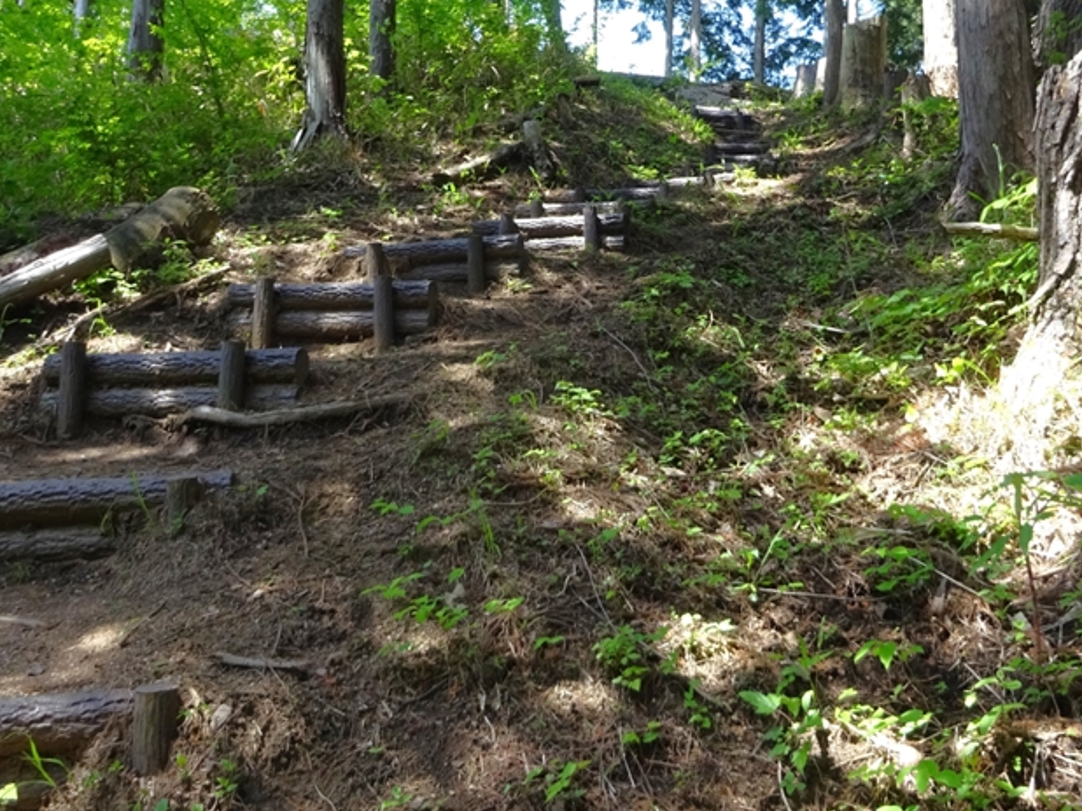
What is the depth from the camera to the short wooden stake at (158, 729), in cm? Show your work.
Edge pixels: (159, 681), (148, 776)
Actual span across the line of sight ≈ 26.1 cm
Span in pixels = √((159 - 148)² + (776 - 681)²) = 96 px
Focal length ≈ 960 px
Distance = focal length × actual span / span in pixels = 960 × 26.1 / 96 = 261.0 cm
